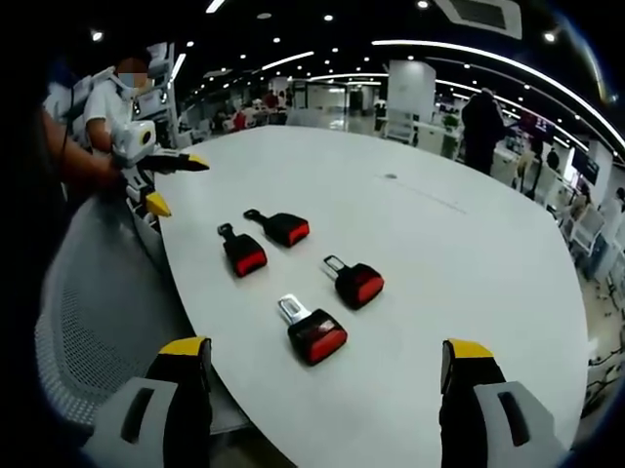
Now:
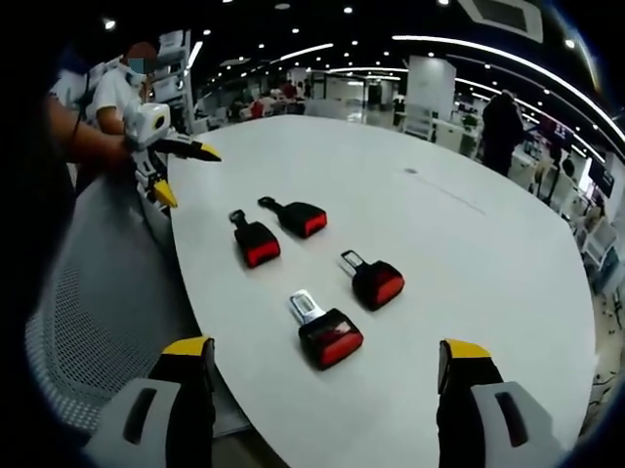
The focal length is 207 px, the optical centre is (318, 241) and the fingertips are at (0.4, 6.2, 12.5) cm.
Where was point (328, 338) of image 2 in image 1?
[315, 336]
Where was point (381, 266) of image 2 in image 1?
[361, 268]
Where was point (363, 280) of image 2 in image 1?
[345, 282]
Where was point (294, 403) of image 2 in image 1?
[287, 397]
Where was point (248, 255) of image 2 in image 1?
[237, 266]
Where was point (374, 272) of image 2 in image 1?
[355, 274]
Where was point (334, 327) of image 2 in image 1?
[319, 325]
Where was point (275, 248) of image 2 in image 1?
[262, 257]
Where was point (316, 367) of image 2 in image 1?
[305, 363]
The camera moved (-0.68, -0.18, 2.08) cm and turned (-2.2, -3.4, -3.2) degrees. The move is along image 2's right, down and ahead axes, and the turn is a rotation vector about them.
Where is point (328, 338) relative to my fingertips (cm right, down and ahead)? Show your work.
Match in image 1: (315, 336)
Lens distortion: too large to triangulate
Estimated depth ≈ 17.6 cm
Right of the camera ≈ 0.9 cm
Down from the camera ≈ 9.0 cm
From the fingertips = (right, down, depth) - fingertips = (0.9, 9.0, 17.6) - (0.4, 6.2, 12.5) = (0.5, 2.8, 5.1) cm
Between the fingers? no
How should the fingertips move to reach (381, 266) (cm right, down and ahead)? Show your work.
Match in image 1: (361, 268)
Lens distortion: small
Without the rotation = (361, 268) rotated by (2.2, 3.4, 3.2) degrees = (372, 263)
Shift in x = 372 - 381 = -9 px, too small to triangulate
Estimated depth ≈ 23.8 cm
Right of the camera ≈ 7.4 cm
Down from the camera ≈ 3.0 cm
From the fingertips = (right, down, depth) - fingertips = (7.4, 3.0, 23.8) - (0.4, 6.2, 12.5) = (7.0, -3.2, 11.3) cm
Between the fingers? no
